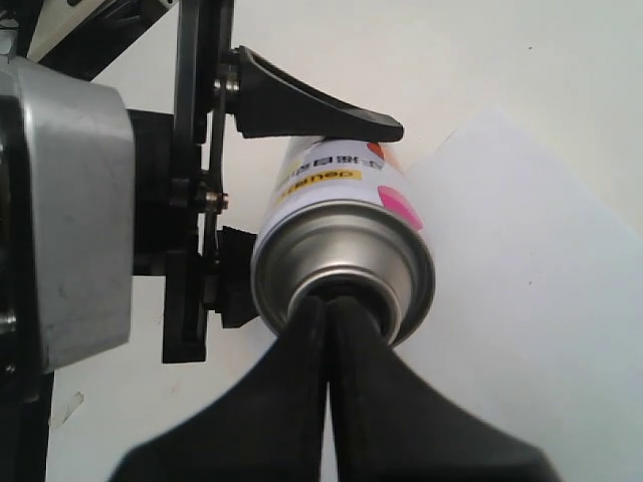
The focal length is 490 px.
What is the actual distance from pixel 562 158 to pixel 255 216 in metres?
0.23

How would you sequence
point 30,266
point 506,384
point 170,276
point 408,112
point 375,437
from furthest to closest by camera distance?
point 408,112 → point 506,384 → point 170,276 → point 30,266 → point 375,437

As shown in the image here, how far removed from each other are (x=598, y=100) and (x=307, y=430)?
0.965ft

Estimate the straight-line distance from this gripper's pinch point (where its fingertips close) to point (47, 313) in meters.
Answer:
0.08

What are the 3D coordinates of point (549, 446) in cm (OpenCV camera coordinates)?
(10.0, 9.9, 21.9)

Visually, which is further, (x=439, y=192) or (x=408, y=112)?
(x=408, y=112)

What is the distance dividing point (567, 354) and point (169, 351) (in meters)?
0.18

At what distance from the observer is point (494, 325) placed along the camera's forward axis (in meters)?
0.26

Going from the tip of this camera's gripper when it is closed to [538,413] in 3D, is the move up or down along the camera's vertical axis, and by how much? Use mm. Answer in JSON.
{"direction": "down", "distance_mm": 54}

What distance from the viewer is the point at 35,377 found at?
13.9 centimetres

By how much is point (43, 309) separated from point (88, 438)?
0.32m

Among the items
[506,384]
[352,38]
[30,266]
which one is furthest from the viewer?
[352,38]

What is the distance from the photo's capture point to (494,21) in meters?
0.37

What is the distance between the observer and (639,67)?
0.932 ft

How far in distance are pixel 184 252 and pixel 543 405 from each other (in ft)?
0.57

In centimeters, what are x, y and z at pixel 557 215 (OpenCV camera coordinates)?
(12.7, -0.2, 26.8)

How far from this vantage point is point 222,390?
0.34 m

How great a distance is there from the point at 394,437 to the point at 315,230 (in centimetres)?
8.6

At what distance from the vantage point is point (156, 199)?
186 mm

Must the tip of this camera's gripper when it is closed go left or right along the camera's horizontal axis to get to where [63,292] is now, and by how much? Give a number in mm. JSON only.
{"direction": "left", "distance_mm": 73}

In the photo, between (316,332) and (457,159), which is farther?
(457,159)

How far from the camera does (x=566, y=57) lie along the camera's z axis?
1.037 ft

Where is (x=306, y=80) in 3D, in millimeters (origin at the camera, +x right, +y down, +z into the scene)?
(-13, -130, 463)

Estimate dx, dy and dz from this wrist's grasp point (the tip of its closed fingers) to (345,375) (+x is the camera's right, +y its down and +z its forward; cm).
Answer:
(0.2, -0.8, -3.8)

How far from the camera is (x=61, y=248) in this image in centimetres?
13.5

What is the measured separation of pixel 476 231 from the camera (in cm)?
29.0

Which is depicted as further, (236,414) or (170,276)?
(170,276)
